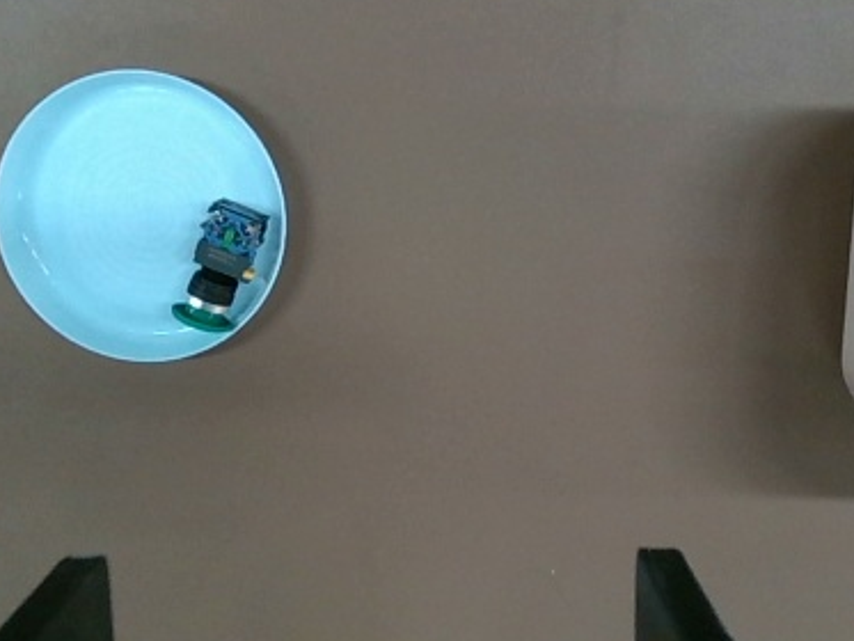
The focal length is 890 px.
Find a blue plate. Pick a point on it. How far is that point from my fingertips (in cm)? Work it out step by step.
Where the fingertips would meet: at (379, 567), depth ≈ 16.4 cm
Blue plate: at (115, 165), depth ≈ 56.5 cm
Forward = object depth - fingertip depth = 56.5 - 16.4 = 40.1 cm
Right of the fingertips ≈ -19.4 cm
Down from the fingertips ≈ -10.4 cm
Straight-line distance = sqrt(forward^2 + right^2 + down^2) = sqrt(40.1^2 + (-19.4)^2 + (-10.4)^2) = 45.7 cm
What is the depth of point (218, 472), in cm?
59.9
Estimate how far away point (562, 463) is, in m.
0.590
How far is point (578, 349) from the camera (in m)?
0.576
